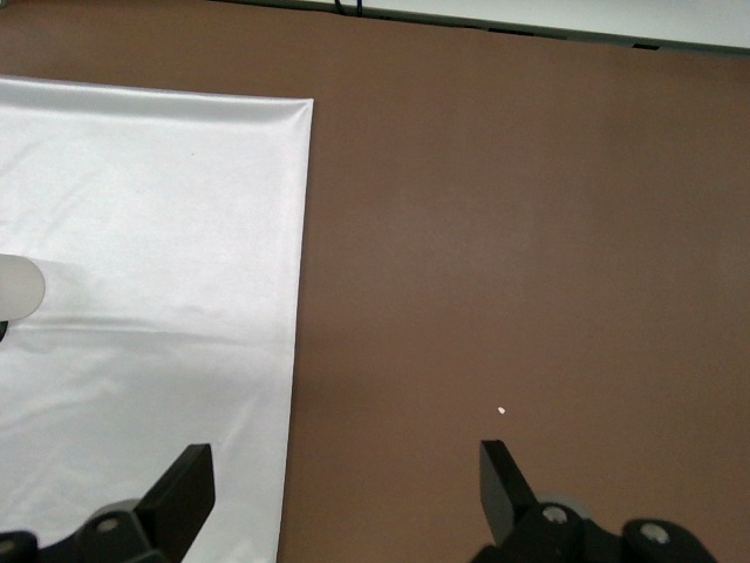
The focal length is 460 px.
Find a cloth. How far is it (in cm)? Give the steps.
Position in the image: (152, 223)
Endpoints: (31, 315), (294, 334)
Size in the image = sqrt((294 - 31)^2 + (334 - 315)^2) = 264 px
True size: about 36.0 cm
Distance = focal length * true size / size in the image = 460 * 36.0 / 264 = 62.7 cm
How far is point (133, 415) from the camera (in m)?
0.618
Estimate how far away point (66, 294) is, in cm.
61.3
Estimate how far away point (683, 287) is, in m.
0.630
